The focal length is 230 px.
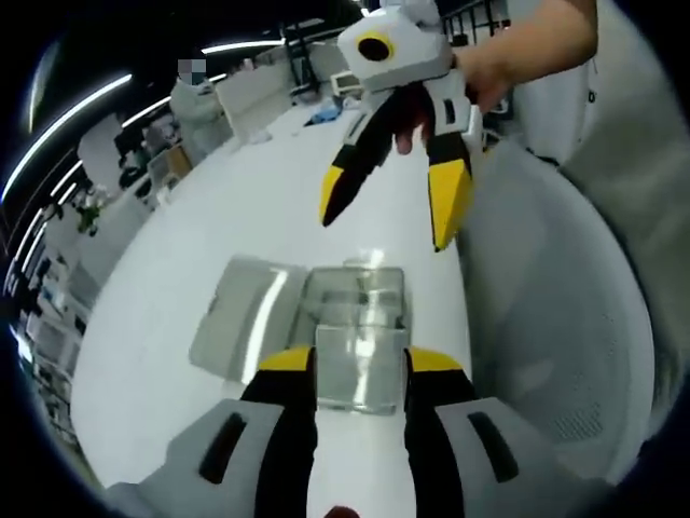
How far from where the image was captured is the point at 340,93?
1045 mm

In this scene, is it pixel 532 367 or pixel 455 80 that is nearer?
pixel 455 80

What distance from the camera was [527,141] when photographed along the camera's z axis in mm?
1825

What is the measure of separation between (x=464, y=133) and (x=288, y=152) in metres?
0.745

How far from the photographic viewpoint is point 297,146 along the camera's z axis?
2.461 feet

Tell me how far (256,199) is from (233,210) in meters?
0.070

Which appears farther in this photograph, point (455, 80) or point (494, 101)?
point (494, 101)

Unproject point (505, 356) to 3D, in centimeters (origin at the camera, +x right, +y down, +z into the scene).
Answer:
(16.8, 11.9, 19.6)

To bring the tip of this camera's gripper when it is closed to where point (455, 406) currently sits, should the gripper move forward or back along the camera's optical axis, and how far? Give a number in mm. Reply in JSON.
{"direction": "back", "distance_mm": 69}

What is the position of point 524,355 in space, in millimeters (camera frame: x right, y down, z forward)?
(178, 111, 173)

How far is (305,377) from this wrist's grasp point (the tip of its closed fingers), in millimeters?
52

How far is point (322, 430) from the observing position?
0.192 metres

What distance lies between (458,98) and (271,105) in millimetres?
1466

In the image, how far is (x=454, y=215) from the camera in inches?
3.94

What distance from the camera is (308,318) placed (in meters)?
0.268

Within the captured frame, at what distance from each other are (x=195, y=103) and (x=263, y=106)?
52.3cm

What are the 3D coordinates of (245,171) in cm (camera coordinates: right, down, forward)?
(-38.9, -28.1, 71.2)

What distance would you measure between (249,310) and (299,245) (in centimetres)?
16.2

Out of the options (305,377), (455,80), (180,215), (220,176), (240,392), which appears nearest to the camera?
(305,377)

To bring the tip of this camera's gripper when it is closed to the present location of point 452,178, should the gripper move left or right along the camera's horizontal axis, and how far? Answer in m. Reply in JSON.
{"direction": "right", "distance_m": 0.049}

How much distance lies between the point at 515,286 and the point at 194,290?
535 mm

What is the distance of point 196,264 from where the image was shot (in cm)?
42.2

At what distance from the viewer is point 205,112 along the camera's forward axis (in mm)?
1036

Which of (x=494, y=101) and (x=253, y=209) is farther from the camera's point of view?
(x=253, y=209)

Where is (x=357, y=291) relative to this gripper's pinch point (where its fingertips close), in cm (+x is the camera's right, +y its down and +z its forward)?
(0.6, 0.5, 17.8)

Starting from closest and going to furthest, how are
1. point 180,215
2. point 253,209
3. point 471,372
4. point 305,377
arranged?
point 305,377 → point 471,372 → point 253,209 → point 180,215

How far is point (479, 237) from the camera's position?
0.301 metres
